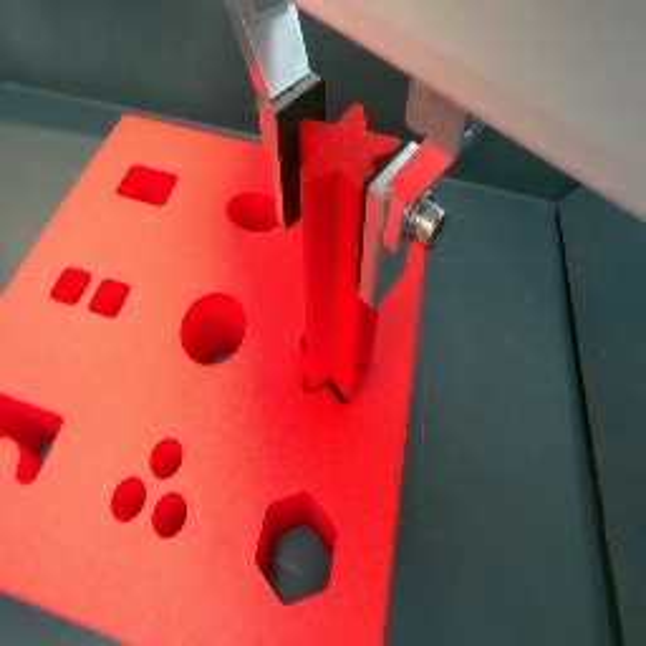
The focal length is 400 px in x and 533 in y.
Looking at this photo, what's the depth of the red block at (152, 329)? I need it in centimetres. 21.3 cm
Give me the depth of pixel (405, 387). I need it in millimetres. 203 mm
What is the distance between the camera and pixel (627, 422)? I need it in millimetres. 227 mm
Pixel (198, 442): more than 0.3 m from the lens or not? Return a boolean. false
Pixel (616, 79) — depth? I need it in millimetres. 59 mm
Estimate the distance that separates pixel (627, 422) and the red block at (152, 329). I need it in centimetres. 27.3 cm
